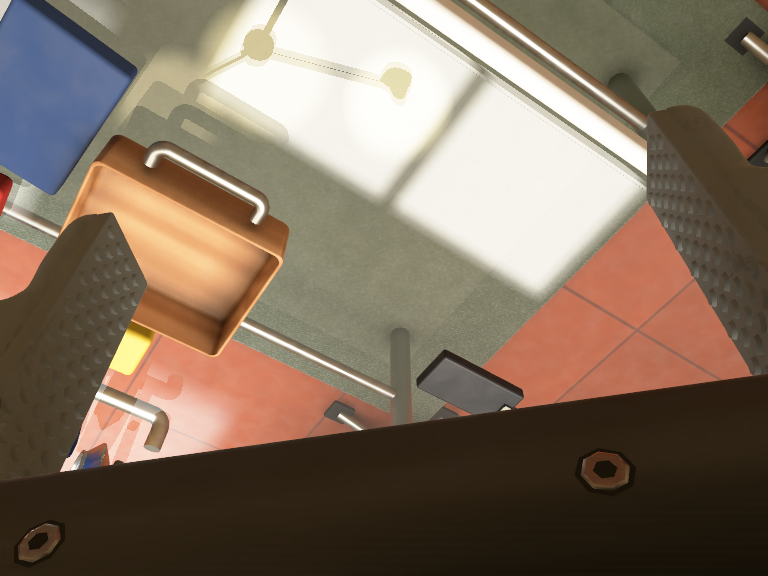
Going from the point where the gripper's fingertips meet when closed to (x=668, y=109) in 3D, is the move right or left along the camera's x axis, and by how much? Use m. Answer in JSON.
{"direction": "right", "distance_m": 0.056}

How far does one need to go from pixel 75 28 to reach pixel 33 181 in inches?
5.09

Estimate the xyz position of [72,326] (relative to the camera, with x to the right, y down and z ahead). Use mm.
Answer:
(-57, 7, 130)

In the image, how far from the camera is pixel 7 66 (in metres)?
0.512

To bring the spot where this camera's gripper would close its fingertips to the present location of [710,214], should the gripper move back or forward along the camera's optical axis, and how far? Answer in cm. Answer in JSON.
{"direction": "back", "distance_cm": 4.0}

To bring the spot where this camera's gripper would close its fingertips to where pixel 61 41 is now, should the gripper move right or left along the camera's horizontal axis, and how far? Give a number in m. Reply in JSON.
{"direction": "left", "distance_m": 0.225}

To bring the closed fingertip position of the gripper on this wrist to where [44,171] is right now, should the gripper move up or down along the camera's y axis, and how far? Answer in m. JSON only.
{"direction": "up", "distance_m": 0.074}

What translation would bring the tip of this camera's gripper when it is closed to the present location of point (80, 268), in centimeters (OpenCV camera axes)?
(-5.6, 1.4, -1.5)

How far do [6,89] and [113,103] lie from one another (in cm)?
7.6

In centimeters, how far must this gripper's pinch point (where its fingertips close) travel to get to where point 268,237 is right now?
43.8

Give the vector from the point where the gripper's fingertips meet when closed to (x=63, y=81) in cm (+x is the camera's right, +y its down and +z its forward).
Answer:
(-23.1, -13.2, 36.6)

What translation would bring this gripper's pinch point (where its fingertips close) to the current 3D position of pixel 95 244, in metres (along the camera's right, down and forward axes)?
(-0.056, 0.009, -0.008)

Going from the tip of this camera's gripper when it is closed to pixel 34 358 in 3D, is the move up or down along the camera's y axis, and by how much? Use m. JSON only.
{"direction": "down", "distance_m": 0.029}

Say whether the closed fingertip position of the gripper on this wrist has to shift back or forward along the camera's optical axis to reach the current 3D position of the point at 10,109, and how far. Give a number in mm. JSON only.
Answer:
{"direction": "forward", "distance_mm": 379}

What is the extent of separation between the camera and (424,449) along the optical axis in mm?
65

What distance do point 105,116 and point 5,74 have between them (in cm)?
7.2

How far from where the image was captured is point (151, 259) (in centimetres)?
63.2

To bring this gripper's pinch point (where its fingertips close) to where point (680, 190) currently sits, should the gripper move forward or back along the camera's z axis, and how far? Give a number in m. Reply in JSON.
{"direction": "back", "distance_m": 0.028}

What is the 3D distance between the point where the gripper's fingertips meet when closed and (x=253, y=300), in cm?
45.9

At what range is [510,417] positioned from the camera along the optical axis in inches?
2.58
